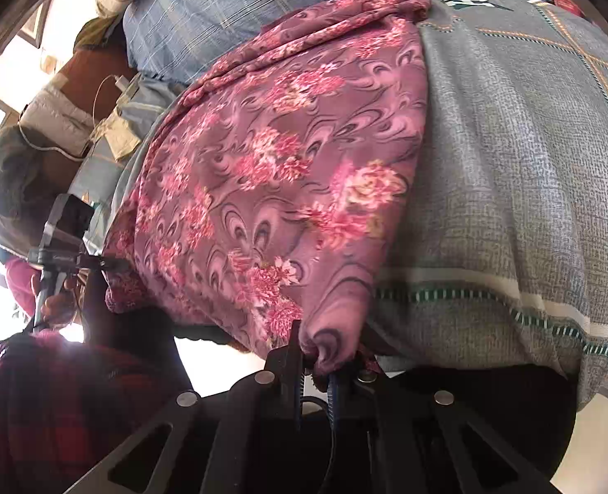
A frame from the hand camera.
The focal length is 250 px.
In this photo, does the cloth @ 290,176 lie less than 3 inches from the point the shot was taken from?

No.

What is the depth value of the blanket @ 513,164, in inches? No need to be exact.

~3 inches.

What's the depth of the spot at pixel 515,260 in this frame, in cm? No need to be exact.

~8 centimeters.

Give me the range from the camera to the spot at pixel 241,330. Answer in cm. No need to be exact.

~19 centimeters.

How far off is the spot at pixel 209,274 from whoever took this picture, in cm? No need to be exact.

~21 centimeters.

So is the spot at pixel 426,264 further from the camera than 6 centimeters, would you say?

Yes.

